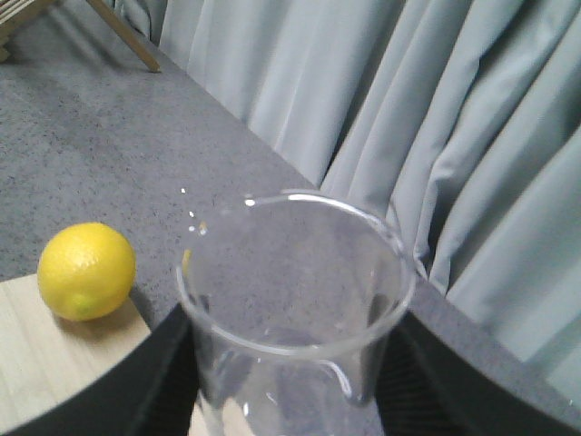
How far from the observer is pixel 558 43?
379mm

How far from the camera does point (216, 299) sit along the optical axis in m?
0.112

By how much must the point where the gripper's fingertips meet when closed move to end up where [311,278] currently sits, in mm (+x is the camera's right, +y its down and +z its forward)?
(4, -12, 6)

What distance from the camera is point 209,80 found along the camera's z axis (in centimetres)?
77.2

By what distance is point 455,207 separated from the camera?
0.476 meters

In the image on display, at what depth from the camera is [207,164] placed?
0.596 metres

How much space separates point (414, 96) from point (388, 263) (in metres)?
0.426

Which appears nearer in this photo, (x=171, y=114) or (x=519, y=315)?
(x=519, y=315)

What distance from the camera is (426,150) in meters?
0.476

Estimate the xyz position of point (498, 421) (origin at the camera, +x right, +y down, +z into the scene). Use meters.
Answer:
(0.030, 0.031, 0.065)

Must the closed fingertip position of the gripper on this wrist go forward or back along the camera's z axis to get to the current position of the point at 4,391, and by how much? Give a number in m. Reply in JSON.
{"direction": "forward", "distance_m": 0.157}

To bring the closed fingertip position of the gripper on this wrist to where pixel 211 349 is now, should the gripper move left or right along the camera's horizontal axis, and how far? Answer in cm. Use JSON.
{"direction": "left", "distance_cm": 1.7}

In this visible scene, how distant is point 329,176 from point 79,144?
1.055 ft

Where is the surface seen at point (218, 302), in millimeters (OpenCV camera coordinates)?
(-19, 24, 113)

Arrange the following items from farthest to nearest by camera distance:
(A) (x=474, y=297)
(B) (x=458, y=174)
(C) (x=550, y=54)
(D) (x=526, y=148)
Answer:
(A) (x=474, y=297), (B) (x=458, y=174), (D) (x=526, y=148), (C) (x=550, y=54)

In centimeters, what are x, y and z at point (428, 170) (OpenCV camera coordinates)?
(14.6, -4.1, 47.9)

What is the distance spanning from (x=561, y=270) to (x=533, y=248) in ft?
0.119

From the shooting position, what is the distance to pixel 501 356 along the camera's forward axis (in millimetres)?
467

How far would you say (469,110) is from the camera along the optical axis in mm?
435

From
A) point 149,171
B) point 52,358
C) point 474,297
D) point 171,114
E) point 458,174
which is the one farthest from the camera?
point 171,114

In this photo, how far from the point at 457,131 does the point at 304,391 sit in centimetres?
40.3

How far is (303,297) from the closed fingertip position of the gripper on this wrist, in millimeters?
14

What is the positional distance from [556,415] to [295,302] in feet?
1.365

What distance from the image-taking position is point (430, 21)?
1.487ft

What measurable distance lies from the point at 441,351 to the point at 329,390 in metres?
0.029

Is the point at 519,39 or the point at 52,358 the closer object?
the point at 52,358

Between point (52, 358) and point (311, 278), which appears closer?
point (311, 278)
